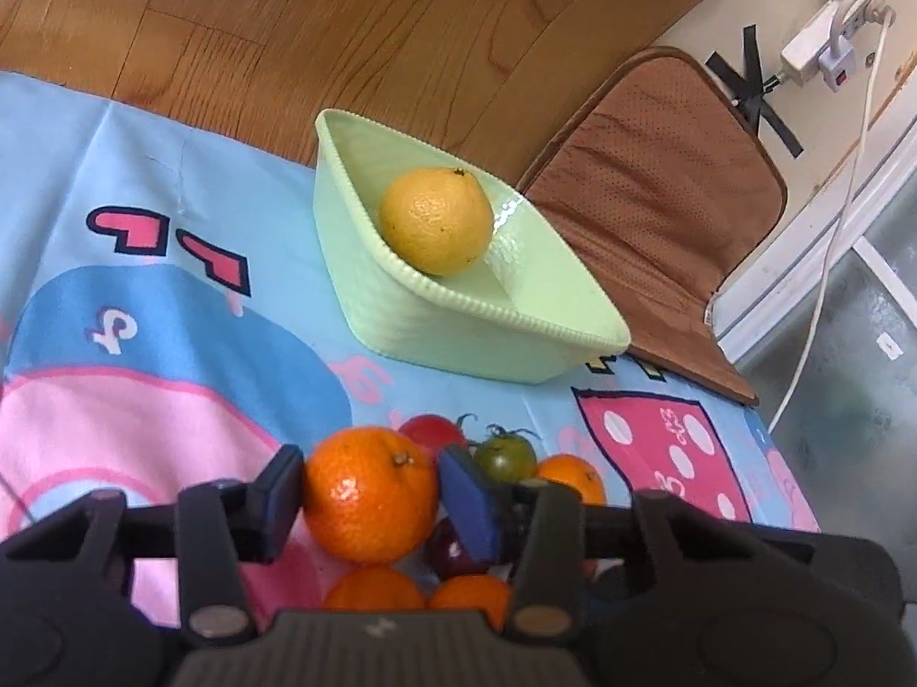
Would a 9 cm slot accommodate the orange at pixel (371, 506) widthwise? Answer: Yes.
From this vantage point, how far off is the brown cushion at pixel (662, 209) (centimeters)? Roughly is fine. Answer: 49
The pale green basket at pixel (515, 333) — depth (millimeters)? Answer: 231
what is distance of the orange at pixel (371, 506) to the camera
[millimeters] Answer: 133
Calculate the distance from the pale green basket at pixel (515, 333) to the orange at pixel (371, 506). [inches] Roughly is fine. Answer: 5
